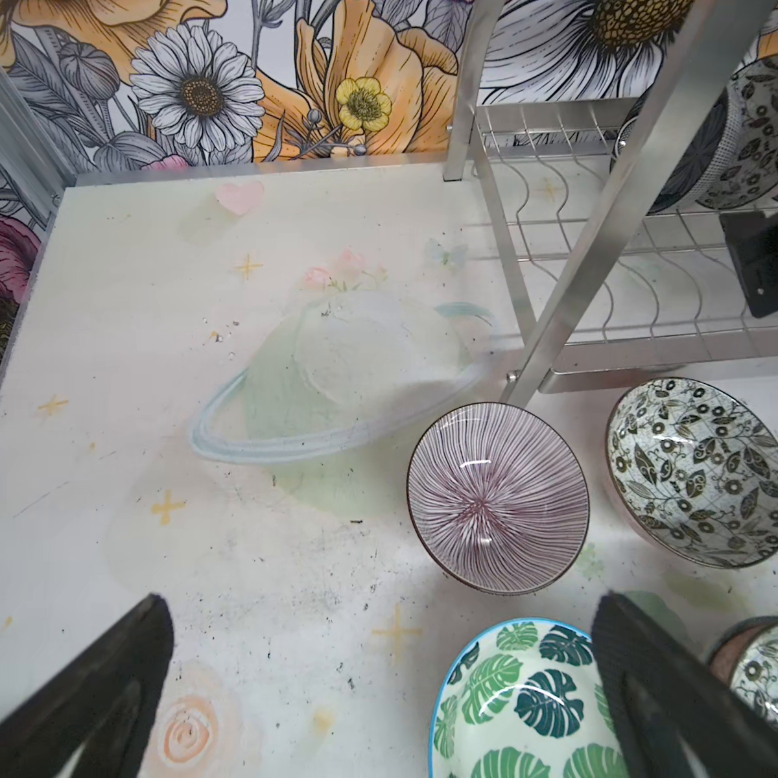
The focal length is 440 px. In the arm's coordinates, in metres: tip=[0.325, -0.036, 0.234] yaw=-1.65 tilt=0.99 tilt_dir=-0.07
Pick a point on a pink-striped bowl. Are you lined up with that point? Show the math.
Pink-striped bowl: at (494, 479)
Going straight down, the gripper lands at: (385, 639)
Error right in the image: about 0.081 m
Error up in the image: about 0.095 m
Image right, in the arm's axes = (cos(yaw), sin(yaw)) = (cos(-1.65), sin(-1.65)) = (-0.079, -0.997)
Image up, in the arm's axes = (-sin(yaw), cos(yaw)) = (0.997, -0.079)
Move = error right * image right + error up * image up = 0.081 * (-0.079, -0.997) + 0.095 * (0.997, -0.079) = (0.088, -0.088) m
New position = tip + move = (0.325, -0.036) + (0.088, -0.088) = (0.413, -0.124) m
Distance to move = sqrt(0.088^2 + (-0.088)^2) = 0.124 m
Lined up (within 0.02 m)? 0.124 >= 0.02, so no
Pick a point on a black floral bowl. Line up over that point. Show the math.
Black floral bowl: at (697, 460)
Going straight down, the gripper lands at: (385, 639)
Error right in the image: about 0.233 m
Error up in the image: about 0.105 m
Image right, in the arm's axes = (cos(yaw), sin(yaw)) = (cos(-1.65), sin(-1.65)) = (-0.079, -0.997)
Image up, in the arm's axes = (-sin(yaw), cos(yaw)) = (0.997, -0.079)
Move = error right * image right + error up * image up = 0.233 * (-0.079, -0.997) + 0.105 * (0.997, -0.079) = (0.086, -0.241) m
New position = tip + move = (0.325, -0.036) + (0.086, -0.241) = (0.411, -0.277) m
Distance to move = sqrt(0.086^2 + (-0.241)^2) = 0.256 m
Lined up before the move (within 0.02 m)? 0.256 >= 0.02, so no
